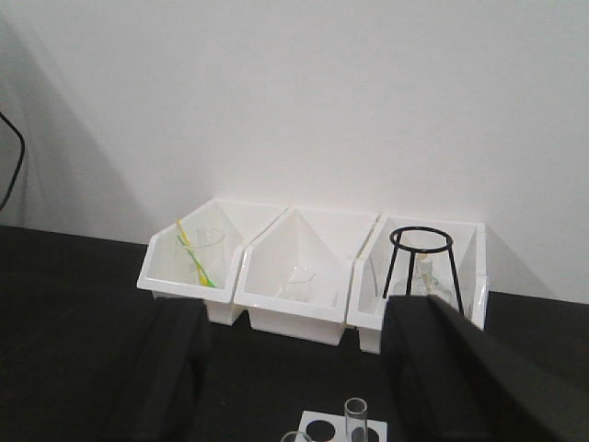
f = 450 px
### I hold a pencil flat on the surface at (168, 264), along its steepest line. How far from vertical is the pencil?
12 degrees

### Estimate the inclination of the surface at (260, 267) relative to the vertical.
5 degrees

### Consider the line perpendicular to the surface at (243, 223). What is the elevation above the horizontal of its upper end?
4 degrees

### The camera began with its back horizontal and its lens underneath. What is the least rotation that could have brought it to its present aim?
69 degrees

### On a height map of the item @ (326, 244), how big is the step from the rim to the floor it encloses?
11.1 centimetres

